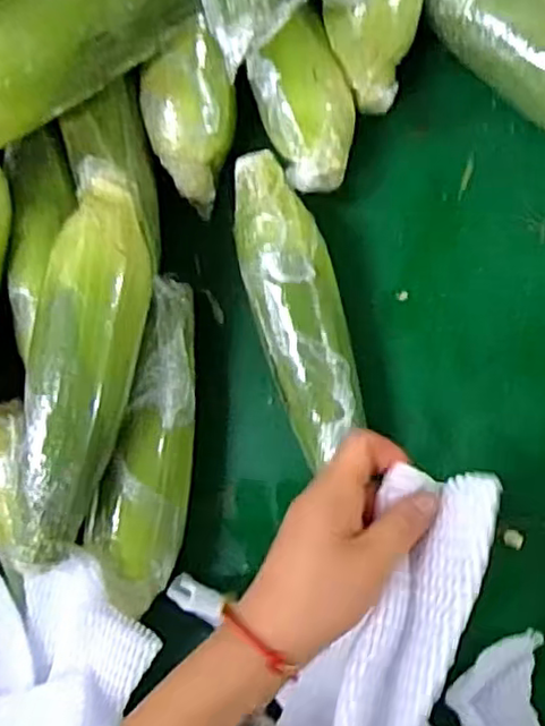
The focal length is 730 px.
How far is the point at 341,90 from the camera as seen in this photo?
52.0 cm

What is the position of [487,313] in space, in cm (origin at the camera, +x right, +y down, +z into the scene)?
(15.6, -3.5, 52.7)

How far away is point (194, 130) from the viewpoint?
0.534 m

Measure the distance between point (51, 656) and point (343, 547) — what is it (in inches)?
9.78

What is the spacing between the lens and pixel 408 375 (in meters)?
0.533

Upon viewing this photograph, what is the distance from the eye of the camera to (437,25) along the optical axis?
528 millimetres

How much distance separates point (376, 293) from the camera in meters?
0.539

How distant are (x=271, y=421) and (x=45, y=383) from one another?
175 mm

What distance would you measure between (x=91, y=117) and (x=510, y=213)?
11.80 inches

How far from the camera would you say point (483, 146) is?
1.785 feet

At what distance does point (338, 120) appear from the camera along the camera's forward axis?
0.519 metres

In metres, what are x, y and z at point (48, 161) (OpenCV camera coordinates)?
(-0.157, -0.139, 0.555)

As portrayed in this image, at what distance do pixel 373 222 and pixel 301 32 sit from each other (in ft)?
0.423

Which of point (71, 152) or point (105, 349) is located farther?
point (71, 152)

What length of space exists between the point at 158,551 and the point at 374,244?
269mm

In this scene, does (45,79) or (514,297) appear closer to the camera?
(45,79)

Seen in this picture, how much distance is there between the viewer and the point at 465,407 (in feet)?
1.727

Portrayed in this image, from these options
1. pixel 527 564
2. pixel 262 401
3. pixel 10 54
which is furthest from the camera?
pixel 262 401

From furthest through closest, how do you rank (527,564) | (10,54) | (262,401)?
1. (262,401)
2. (527,564)
3. (10,54)

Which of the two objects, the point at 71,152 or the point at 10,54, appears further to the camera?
the point at 71,152

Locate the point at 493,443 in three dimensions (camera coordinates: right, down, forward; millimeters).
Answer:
(161, 59, 521)

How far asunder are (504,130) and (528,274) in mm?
105

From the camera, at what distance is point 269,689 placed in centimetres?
33.3
